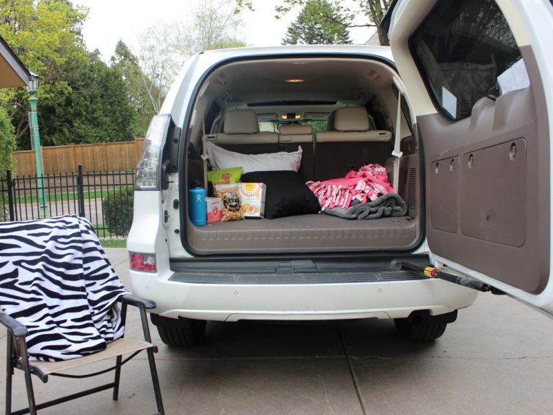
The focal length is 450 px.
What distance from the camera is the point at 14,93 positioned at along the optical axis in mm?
20694

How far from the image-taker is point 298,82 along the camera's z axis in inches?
176

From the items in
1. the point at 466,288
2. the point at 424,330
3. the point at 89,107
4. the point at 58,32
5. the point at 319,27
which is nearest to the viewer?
the point at 466,288

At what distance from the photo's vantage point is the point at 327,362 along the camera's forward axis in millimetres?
3172

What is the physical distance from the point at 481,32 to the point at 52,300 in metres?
2.52

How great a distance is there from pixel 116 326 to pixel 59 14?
23339mm

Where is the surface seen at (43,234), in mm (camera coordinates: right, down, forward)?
(-1314, 150, 2539)

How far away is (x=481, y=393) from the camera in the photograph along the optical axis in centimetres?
276

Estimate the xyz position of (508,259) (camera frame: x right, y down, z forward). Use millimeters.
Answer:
(941, 209, 1870)

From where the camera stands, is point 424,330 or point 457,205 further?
point 424,330

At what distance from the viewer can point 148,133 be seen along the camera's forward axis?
2.70m

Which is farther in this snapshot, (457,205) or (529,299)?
(457,205)

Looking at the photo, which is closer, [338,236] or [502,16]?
[502,16]

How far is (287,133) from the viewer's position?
441 centimetres

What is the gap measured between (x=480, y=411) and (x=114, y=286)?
2.21 meters

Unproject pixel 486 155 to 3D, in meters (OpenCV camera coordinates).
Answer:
(0.91, -0.23, 1.99)

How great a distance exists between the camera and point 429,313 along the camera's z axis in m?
2.66

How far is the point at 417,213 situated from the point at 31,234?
7.38 feet

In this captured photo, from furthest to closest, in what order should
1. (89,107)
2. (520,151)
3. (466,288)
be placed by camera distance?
(89,107), (466,288), (520,151)

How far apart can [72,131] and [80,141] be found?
73 cm

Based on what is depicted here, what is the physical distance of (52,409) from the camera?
266cm

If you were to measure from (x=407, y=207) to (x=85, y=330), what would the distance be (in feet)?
7.43

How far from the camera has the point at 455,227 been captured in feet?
7.71
